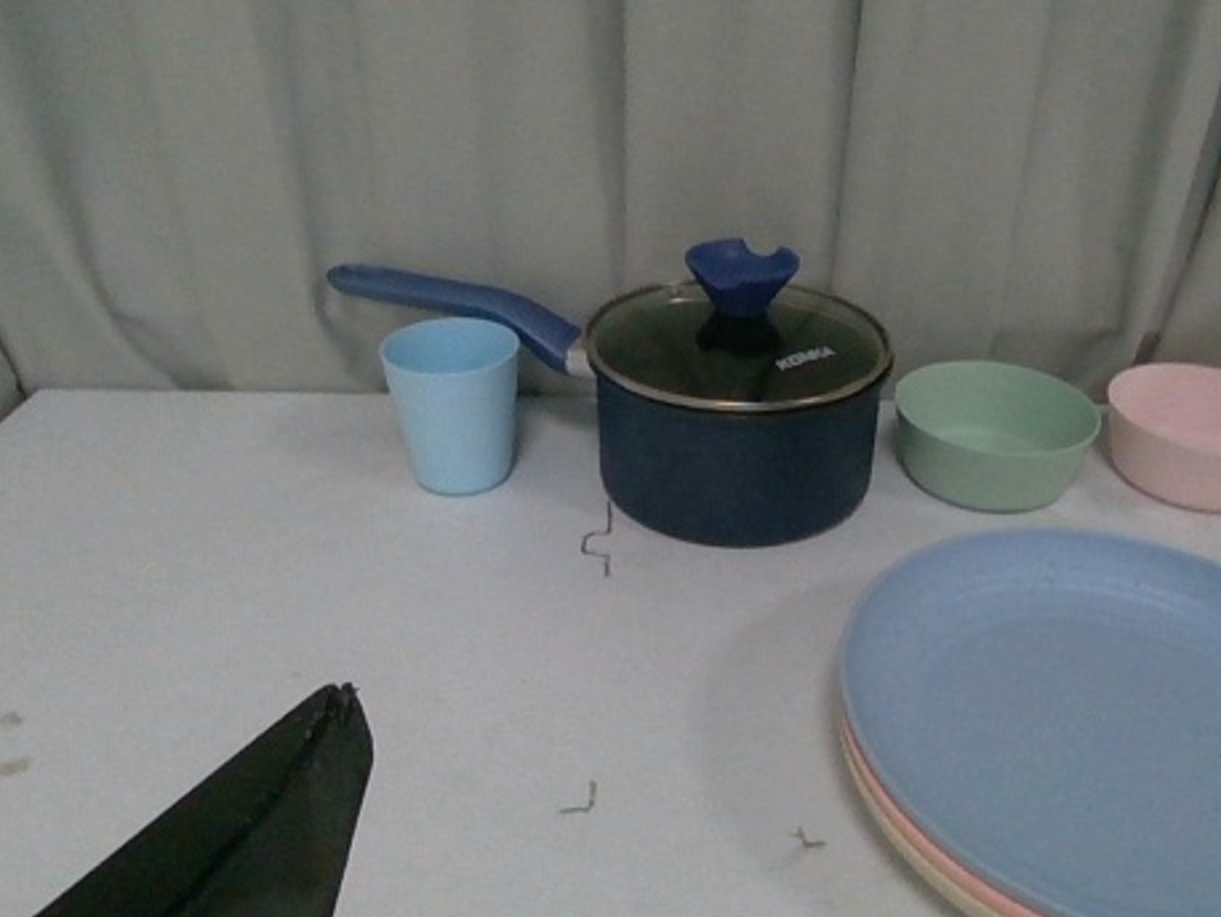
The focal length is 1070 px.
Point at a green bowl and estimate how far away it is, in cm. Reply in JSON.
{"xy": [987, 454], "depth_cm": 58.2}
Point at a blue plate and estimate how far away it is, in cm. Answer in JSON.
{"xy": [1046, 683], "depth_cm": 46.7}
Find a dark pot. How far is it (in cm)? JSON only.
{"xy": [745, 443], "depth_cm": 53.1}
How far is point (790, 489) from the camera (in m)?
0.55
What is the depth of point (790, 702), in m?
0.47
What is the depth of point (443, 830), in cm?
40.8
